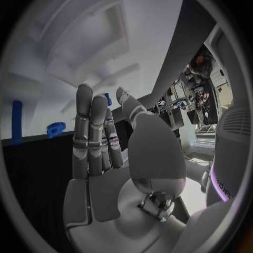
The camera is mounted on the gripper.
The estimated depth of the spot at pixel <167, 113> from the camera is 114 cm.
Seen from the camera, the spot at pixel <159, 62> lies at a depth of 10 cm.
With the spot at pixel <163, 74> set to zero depth, the spot at pixel <182, 130> sits at 267 cm.
Depth comparison of the spot at pixel <164, 67> and the spot at pixel <178, 92>: the farther is the spot at pixel <178, 92>.
As far as I can tell, the spot at pixel <128, 86> is 15 cm from the camera.
